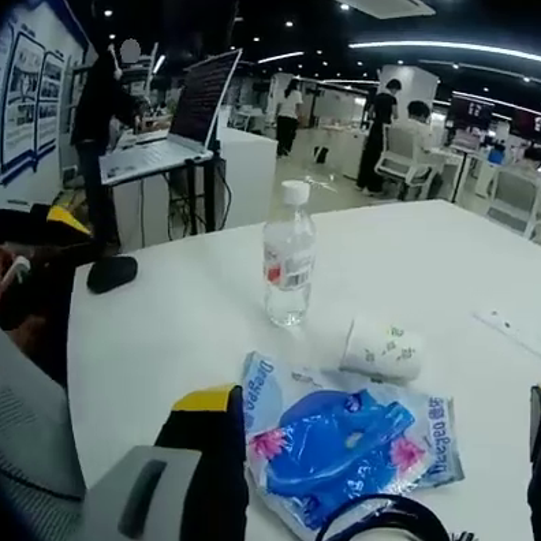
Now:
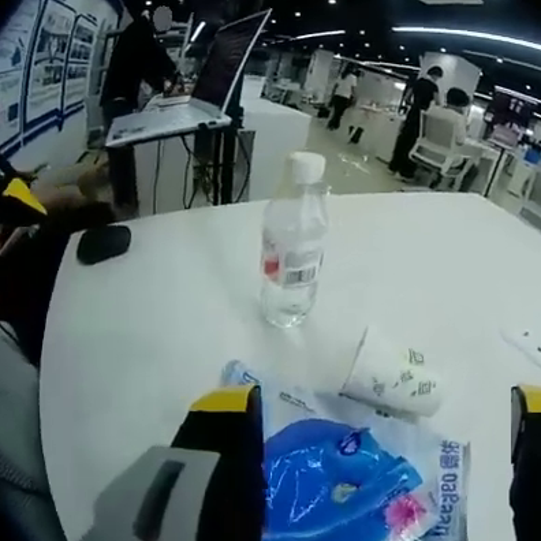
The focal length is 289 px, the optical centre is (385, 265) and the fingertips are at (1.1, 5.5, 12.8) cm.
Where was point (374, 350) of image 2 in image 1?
[363, 332]
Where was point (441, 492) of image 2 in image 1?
[434, 437]
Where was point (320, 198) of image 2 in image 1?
[307, 215]
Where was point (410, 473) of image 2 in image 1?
[404, 413]
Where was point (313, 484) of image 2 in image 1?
[329, 436]
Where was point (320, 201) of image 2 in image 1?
[308, 218]
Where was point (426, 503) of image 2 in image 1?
[423, 445]
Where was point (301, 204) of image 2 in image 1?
[294, 221]
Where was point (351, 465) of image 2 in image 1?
[357, 419]
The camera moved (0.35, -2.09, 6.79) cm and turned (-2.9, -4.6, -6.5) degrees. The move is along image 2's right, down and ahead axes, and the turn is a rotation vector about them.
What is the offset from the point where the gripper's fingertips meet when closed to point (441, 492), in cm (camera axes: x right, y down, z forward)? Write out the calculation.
In image 1: (434, 437)
Lens distortion: too large to triangulate
Estimated depth: about 16.8 cm
Right of the camera: about 4.3 cm
Down from the camera: about 17.4 cm
Offset = (right, down, depth) - fingertips = (4.3, 17.4, 16.8) - (1.1, 5.5, 12.8) = (3.2, 11.9, 4.0) cm
Between the fingers? no
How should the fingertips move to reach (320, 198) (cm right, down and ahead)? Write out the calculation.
In image 1: (307, 215)
Lens distortion: small
With the camera's turn undone = (307, 215) rotated by (2.9, 4.6, 6.5) degrees = (338, 194)
Parallax in x = 338 - 320 = 18 px
Pixels from centre = 338 - 385 = -47 px
Depth = (focal length * move right - pixels from centre * move ahead) / parallax = (289 * 0.35 - (-47) * 6.79) / 18 = (101.15 - (-319.13)) / 18 = 420.28 / 18 = 23.3 cm
Right of the camera: about -5.4 cm
Down from the camera: about -5.6 cm
Offset = (right, down, depth) - fingertips = (-5.4, -5.6, 23.3) - (1.1, 5.5, 12.8) = (-6.5, -11.1, 10.5) cm
Between the fingers? no
